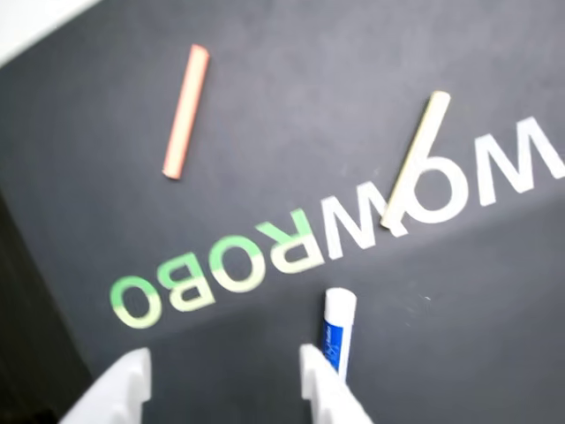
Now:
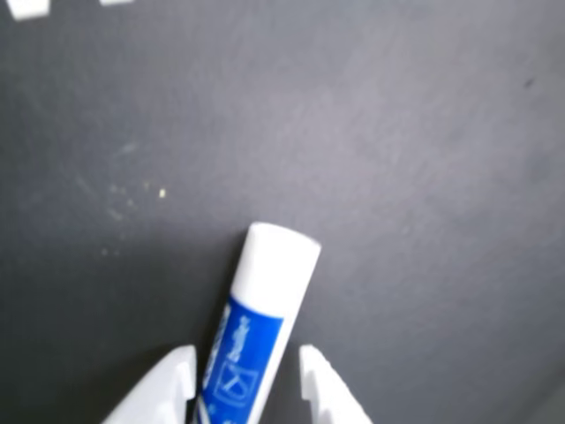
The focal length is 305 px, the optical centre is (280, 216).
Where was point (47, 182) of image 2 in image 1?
[382, 302]
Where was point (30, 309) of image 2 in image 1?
[380, 351]
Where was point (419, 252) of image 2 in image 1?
[551, 302]
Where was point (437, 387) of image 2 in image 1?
out of view
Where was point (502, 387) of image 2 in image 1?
out of view
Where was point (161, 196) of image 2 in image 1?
[428, 300]
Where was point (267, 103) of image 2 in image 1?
[468, 256]
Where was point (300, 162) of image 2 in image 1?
[487, 275]
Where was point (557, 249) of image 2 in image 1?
out of view
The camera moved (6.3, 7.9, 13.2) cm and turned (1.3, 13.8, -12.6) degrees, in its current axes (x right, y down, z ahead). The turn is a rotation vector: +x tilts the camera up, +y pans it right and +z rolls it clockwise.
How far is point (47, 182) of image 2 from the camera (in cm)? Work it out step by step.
Match in image 1: (382, 302)
Lens distortion: small
Without the rotation = (382, 302) rotated by (-1.3, -13.8, 12.6) degrees = (285, 317)
Disparity in x = 285 − 47 = 238 px
Pixels from centre = 285 − 280 = 5 px
Depth = (focal length × move right − pixels from centre × move ahead) ÷ disparity = (305 × 6.3 − 5 × 13.2) ÷ 238 = (1921.5 − 66) ÷ 238 = 1855.5 ÷ 238 = 7.8 cm
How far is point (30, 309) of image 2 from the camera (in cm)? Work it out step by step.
Match in image 1: (380, 351)
Lens distortion: small
Without the rotation = (380, 351) rotated by (-1.3, -13.8, 12.6) degrees = (273, 364)
Disparity in x = 273 − 30 = 243 px
Pixels from centre = 273 − 280 = -7 px
Depth = (focal length × move right − pixels from centre × move ahead) ÷ disparity = (305 × 6.3 − (-7) × 13.2) ÷ 243 = (1921.5 − (-92.4)) ÷ 243 = 2013.9 ÷ 243 = 8.3 cm
